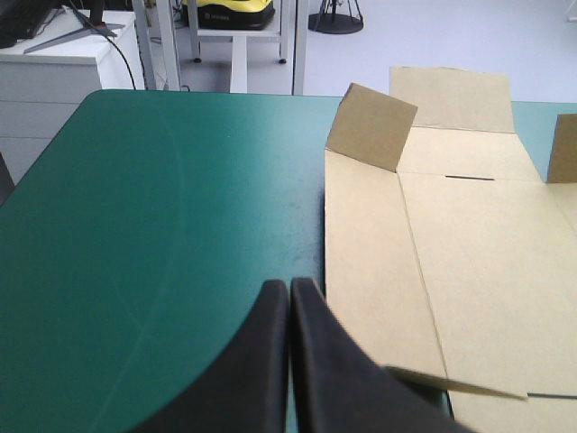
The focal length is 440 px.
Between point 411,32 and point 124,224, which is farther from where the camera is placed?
point 411,32

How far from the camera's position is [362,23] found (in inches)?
132.79

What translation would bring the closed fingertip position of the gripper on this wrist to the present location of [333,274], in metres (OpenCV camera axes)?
(0.042, 0.041, 0.285)

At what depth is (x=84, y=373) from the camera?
333 mm

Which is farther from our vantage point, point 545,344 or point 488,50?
point 488,50

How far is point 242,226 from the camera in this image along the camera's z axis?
1.529 feet

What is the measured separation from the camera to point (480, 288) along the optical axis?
0.42 meters

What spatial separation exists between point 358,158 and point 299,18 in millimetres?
1294

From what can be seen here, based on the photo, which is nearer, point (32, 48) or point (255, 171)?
point (255, 171)

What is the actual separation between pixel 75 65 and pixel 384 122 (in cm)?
107.3

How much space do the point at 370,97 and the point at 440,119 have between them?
0.525 ft

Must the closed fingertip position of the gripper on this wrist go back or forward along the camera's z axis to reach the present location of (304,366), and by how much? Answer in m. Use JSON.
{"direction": "back", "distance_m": 0.041}

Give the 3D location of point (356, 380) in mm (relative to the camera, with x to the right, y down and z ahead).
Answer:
(11, 30, 71)

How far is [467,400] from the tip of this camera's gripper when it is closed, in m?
0.28

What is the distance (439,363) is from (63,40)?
1.42 metres

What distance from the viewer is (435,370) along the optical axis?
351mm

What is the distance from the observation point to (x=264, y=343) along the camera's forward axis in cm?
8.4

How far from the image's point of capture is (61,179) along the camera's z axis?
51.0 cm

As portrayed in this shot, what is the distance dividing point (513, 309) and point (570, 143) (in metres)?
0.24

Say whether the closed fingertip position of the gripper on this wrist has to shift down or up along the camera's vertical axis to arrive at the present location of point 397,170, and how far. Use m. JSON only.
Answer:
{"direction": "up", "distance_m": 0.061}

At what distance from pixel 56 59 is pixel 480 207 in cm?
122.0

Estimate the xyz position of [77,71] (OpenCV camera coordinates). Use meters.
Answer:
(-0.596, -0.353, 1.295)

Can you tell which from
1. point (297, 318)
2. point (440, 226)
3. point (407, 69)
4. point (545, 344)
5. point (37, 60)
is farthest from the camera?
point (37, 60)

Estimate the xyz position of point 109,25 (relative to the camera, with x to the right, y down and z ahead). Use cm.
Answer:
(-60.2, -57.9, 154.2)

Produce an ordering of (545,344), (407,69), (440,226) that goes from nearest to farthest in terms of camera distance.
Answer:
(545,344), (440,226), (407,69)

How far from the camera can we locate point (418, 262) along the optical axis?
43.8 cm

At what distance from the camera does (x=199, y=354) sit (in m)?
0.35
